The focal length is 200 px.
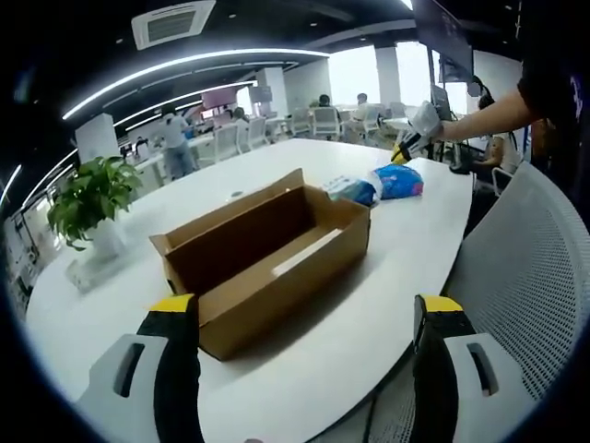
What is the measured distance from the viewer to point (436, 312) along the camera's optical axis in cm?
7.2

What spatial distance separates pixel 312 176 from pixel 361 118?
398.8cm

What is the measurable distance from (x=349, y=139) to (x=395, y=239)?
4029 millimetres

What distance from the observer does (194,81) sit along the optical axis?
4.340m

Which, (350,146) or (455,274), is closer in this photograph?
(455,274)

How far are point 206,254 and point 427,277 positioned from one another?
35.6 cm

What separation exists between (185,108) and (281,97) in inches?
133.64

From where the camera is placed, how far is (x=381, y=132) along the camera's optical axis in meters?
3.966

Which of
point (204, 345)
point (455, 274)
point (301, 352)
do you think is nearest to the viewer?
point (204, 345)

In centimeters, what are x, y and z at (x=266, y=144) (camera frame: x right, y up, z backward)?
(-60.7, 116.6, -306.4)

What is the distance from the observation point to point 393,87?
12.776ft

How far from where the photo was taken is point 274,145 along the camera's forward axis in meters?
1.207

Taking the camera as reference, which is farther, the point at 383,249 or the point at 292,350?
the point at 383,249

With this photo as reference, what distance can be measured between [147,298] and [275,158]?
0.811 meters

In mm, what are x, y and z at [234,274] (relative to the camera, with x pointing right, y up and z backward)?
(-120, -104, -316)

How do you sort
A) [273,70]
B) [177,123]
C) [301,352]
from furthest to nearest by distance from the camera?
[273,70]
[177,123]
[301,352]

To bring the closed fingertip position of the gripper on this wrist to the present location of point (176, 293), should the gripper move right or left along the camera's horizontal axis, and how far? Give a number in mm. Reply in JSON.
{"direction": "left", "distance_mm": 157}

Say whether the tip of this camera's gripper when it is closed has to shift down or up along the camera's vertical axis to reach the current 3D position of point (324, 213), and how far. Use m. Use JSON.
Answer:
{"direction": "up", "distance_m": 0.053}

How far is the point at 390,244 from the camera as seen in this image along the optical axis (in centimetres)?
33.2

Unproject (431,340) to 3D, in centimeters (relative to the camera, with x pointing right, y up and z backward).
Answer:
(5.4, -5.3, -5.6)

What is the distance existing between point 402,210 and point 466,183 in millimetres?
350

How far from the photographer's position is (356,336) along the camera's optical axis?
0.202 metres

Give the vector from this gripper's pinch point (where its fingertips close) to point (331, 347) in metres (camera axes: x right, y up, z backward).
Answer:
(0.036, -0.110, -0.070)

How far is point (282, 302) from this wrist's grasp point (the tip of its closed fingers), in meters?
0.106

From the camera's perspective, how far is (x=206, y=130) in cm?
432.6

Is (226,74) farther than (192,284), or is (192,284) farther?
(226,74)

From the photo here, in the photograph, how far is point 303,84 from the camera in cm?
565.2
